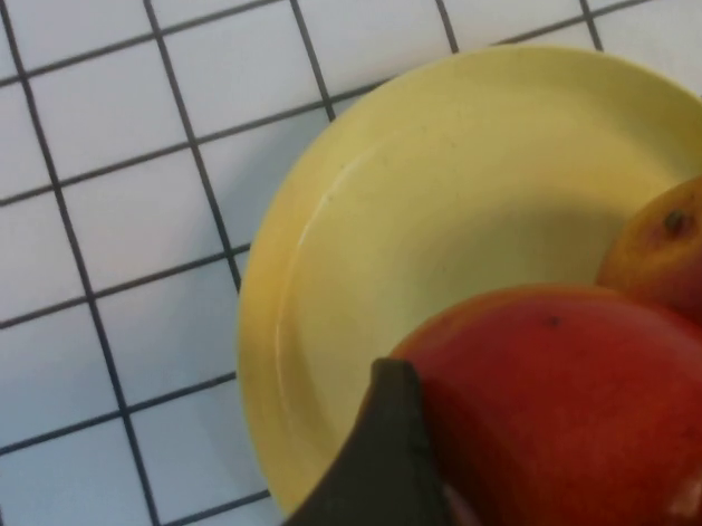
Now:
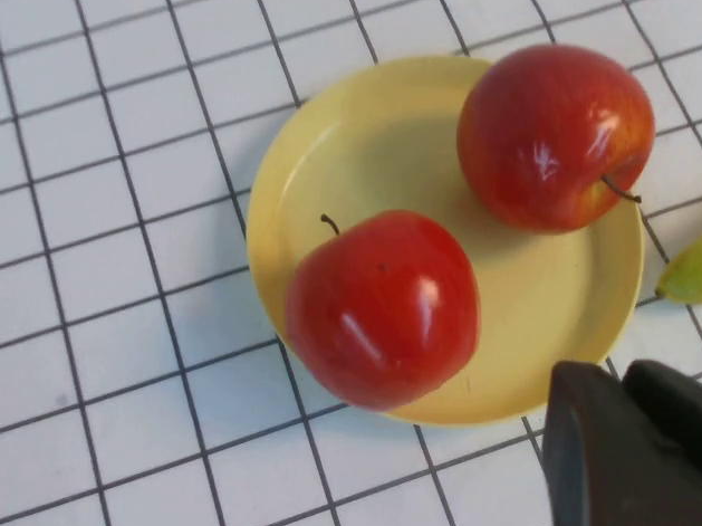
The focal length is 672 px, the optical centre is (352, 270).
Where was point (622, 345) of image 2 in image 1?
out of view
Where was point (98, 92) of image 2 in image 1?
[16, 78]
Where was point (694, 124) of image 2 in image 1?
out of view
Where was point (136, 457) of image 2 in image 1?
out of view
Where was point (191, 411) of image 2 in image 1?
out of view
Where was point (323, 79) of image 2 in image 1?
[367, 67]
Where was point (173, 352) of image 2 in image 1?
[145, 496]
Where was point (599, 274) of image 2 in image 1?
out of view
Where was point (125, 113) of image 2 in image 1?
[59, 112]
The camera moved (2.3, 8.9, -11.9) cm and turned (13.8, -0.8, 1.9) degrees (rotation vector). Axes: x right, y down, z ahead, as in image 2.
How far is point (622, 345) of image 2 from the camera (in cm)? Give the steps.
Match in image 1: out of view, so can't triangulate
Estimated depth ≈ 31.2 cm
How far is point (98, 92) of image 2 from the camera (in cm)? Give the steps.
Match in image 1: (16, 78)
Lens distortion: small
Corrected for the turn = (16, 78) rotated by (-13.8, 0.8, -1.9) degrees = (36, 256)
Disparity in y = 256 − 92 = 164 px
Pixels from centre = 256 − 270 = -14 px
Depth = (focal length × move down − pixels from centre × move ahead) / disparity = (672 × 8.9 − (-14) × (-11.9)) / 164 = (5980.8 − 166.6) / 164 = 5814.2 / 164 = 35.5 cm
